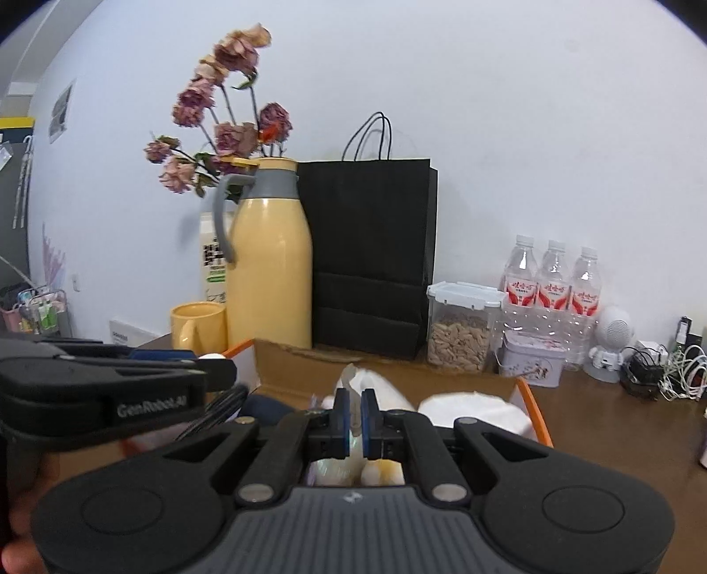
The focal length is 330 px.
closer one? the surface at column 485, row 52 / the surface at column 102, row 306
Answer in a sentence.
Answer: The surface at column 485, row 52 is nearer.
What's the distance between the surface at column 233, row 324 and the surface at column 313, row 323? I need it in inches. A rough figure will do. Answer in a sentence.
Answer: I'd say 6 in.
Under 9 in from the camera, the surface at column 233, row 324? Return a boolean.
Answer: False
Measured from the camera, is the surface at column 274, row 210 farther than the surface at column 313, row 323? Return a boolean.
Answer: False
Check whether the distance from the camera to the surface at column 452, row 51 is below 50 in. Return a boolean.
Answer: True
How far from the camera would you say the surface at column 225, row 150 is? I need it in inches. A rough figure will do. Answer in a sentence.
Answer: That's 19 in.
how far apart the surface at column 452, row 51 and the surface at column 274, row 210
I need it in inches. A rough figure will do. Answer in a sentence.
Answer: That's roughly 19 in.
Estimate the distance that separates the surface at column 225, row 150 and the surface at column 102, row 306. I need it in inches. A rough figure will do. Answer in a sentence.
Answer: It's about 43 in.
